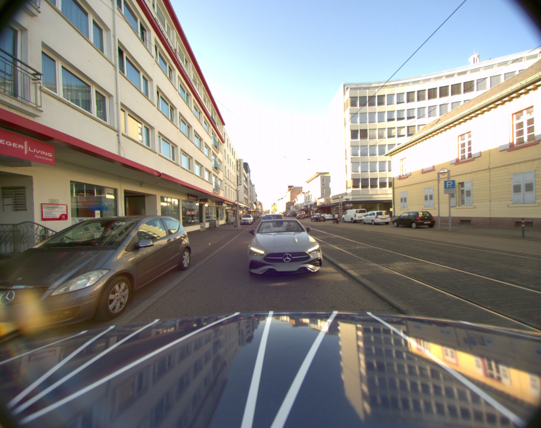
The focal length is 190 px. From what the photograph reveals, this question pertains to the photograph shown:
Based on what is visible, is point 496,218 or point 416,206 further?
point 416,206

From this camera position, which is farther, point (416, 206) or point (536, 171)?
point (416, 206)

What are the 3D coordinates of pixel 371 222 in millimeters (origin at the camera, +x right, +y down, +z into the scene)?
(11924, 805, 22733)

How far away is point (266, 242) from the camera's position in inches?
199

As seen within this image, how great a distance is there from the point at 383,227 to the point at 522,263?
1436cm

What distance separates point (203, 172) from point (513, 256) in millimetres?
21396

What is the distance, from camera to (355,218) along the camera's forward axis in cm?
2680

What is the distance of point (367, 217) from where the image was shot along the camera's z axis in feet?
77.1

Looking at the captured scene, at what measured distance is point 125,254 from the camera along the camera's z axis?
3.30 m

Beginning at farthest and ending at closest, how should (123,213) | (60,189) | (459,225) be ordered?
(459,225)
(123,213)
(60,189)

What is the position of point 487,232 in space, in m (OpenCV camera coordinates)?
(14.37, 1.06, 12.62)

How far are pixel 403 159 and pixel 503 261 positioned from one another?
2140cm

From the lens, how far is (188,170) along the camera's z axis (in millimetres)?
16930

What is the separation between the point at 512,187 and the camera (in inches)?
503

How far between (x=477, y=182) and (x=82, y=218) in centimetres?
2549

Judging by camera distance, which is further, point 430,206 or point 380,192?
point 380,192

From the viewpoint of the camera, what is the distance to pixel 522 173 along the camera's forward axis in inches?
482

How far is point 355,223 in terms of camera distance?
26877 millimetres

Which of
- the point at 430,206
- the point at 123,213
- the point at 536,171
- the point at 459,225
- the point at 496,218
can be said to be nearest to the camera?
the point at 123,213

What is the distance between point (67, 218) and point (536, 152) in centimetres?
2376

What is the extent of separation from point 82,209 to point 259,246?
892cm

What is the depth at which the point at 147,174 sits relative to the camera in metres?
7.81

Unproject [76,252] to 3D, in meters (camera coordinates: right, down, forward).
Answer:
(-3.36, 0.62, 3.27)
